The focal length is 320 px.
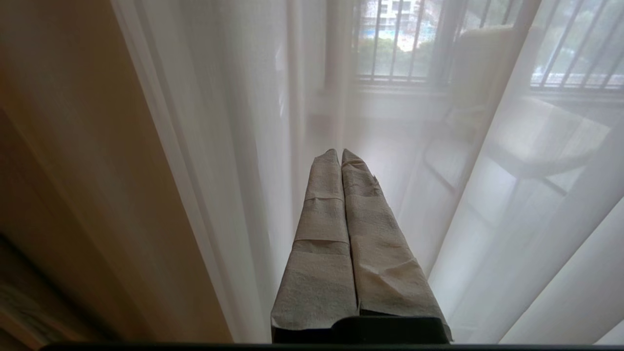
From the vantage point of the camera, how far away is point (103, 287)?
2.092ft

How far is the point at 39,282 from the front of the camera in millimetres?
600
